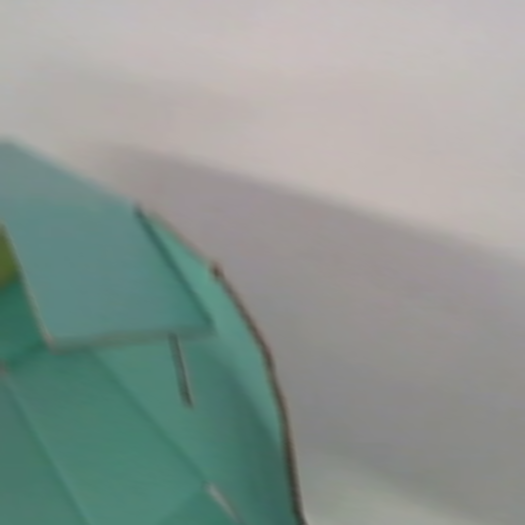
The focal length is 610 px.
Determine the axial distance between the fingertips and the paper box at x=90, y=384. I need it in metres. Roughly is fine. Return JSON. {"estimate_m": 0.17}
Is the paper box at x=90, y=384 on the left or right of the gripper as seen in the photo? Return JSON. {"estimate": "left"}
